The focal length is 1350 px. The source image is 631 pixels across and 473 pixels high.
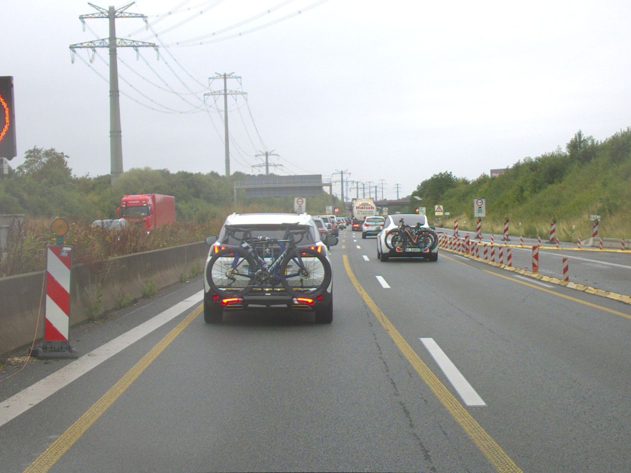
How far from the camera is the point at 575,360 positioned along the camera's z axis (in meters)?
14.4

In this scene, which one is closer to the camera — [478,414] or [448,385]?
[478,414]

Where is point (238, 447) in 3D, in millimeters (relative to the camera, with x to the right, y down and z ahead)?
(-509, 1395, 8970)

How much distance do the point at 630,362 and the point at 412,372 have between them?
2.41 metres

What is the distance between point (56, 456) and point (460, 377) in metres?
5.28

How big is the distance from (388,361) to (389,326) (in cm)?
452

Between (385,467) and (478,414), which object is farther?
(478,414)

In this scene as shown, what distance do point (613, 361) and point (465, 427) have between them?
4.91 metres

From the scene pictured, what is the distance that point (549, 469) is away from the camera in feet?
27.0

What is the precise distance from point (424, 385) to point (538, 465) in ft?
12.6

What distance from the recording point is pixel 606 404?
11.0 meters

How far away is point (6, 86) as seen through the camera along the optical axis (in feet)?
60.6

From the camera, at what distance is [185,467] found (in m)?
8.22

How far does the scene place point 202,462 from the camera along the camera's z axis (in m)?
8.37

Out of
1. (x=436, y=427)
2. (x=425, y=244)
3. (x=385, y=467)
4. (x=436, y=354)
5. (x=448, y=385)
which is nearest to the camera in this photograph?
(x=385, y=467)

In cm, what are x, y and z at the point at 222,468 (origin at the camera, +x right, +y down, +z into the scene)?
(-57, 141, 829)

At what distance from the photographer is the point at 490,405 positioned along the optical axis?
1098 centimetres

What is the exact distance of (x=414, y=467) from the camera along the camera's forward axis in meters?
8.30

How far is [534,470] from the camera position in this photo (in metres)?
8.21

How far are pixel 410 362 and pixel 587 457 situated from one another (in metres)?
5.52

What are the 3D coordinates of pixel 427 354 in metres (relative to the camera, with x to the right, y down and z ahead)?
(1.24, 1.30, 14.98)

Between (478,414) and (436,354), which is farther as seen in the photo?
(436,354)

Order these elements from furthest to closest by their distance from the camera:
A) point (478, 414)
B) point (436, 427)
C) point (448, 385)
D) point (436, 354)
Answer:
point (436, 354) → point (448, 385) → point (478, 414) → point (436, 427)
